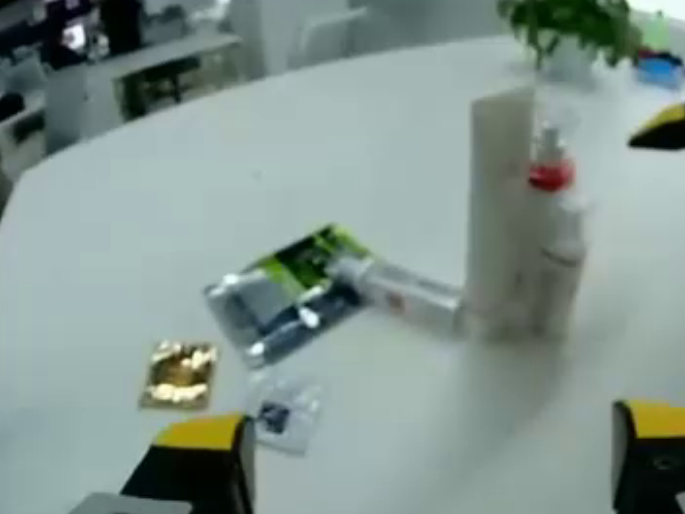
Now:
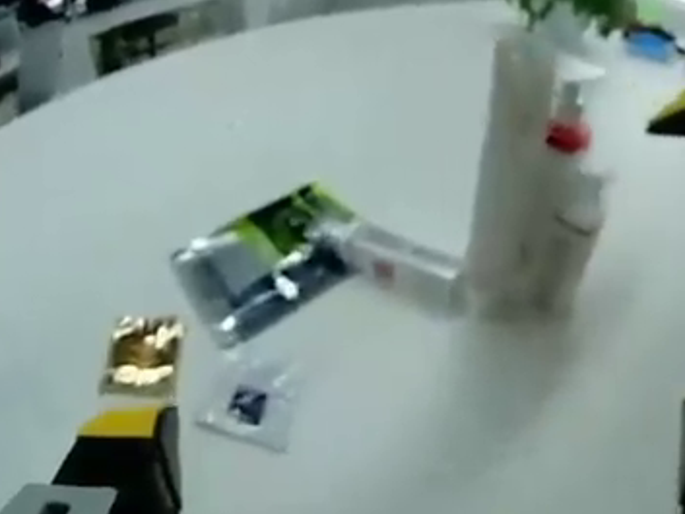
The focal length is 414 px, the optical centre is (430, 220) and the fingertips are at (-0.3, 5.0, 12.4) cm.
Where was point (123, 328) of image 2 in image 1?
[161, 353]
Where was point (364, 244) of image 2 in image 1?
[376, 279]
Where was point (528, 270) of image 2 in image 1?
[523, 298]
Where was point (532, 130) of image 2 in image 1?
[517, 173]
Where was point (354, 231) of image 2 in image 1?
[367, 267]
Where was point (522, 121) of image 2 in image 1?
[505, 166]
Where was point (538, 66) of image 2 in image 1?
[515, 118]
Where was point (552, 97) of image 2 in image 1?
[531, 144]
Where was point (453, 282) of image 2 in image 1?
[455, 310]
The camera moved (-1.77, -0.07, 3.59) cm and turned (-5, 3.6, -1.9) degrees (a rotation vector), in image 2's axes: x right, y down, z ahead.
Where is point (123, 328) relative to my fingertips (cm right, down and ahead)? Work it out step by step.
Same point in image 1: (161, 353)
Lens distortion: too large to triangulate
Depth by eye ≈ 24.0 cm
Right of the camera ≈ -23.2 cm
Down from the camera ≈ 8.2 cm
Offset = (right, down, depth) − fingertips = (-23.2, 8.2, 24.0) − (-0.3, 5.0, 12.4) = (-22.9, 3.2, 11.6) cm
Between the fingers? no
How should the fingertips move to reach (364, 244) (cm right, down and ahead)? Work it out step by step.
Same point in image 1: (376, 279)
Lens distortion: too large to triangulate
Depth by eye ≈ 29.4 cm
Right of the camera = (x − centre x) × depth / focal length = (364 − 430) × 29.4 / 414 = -4.7 cm
Down from the camera = (y − centre y) × depth / focal length = (244 − 220) × 29.4 / 414 = 1.7 cm
Offset = (right, down, depth) − fingertips = (-4.7, 1.7, 29.4) − (-0.3, 5.0, 12.4) = (-4.4, -3.3, 17.0) cm
Between the fingers? no
